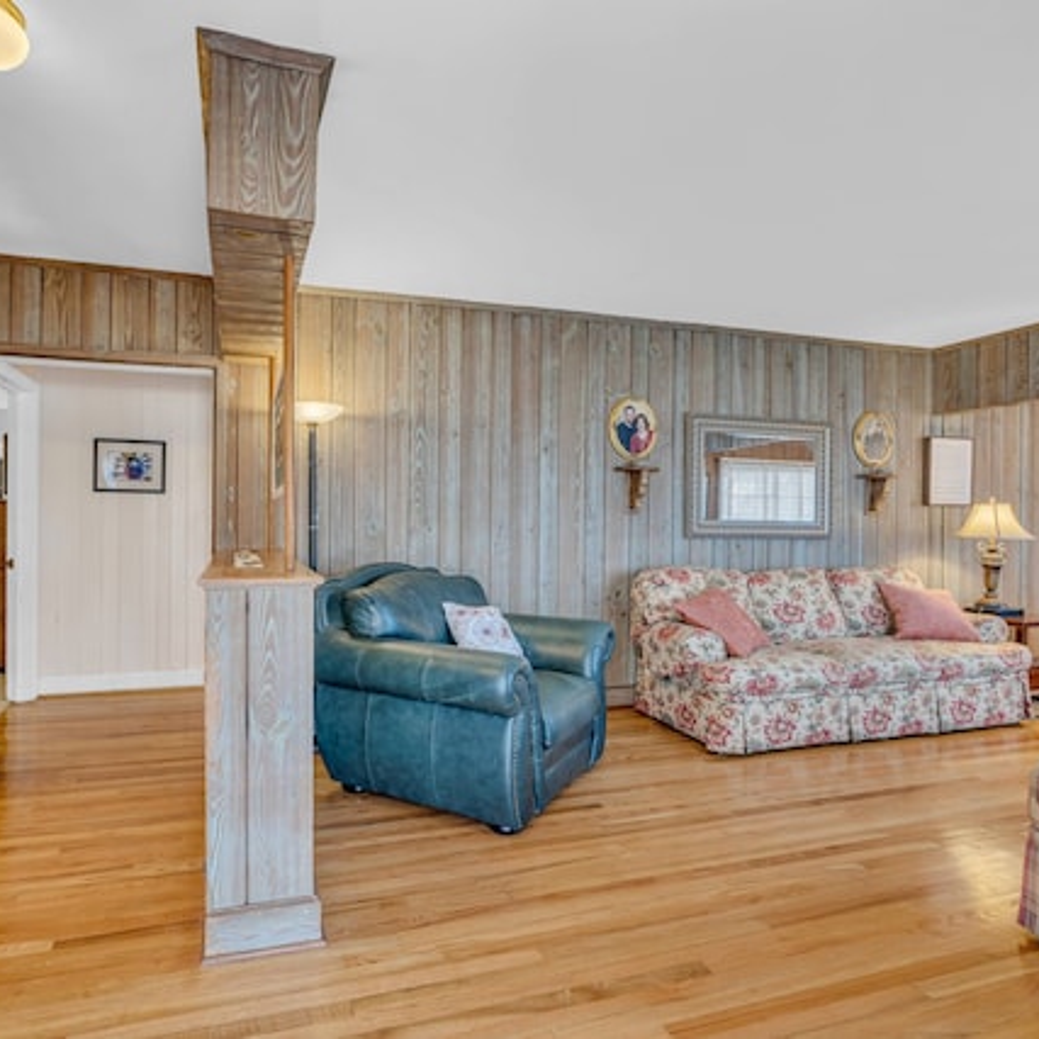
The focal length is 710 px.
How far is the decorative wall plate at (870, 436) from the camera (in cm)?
482.0
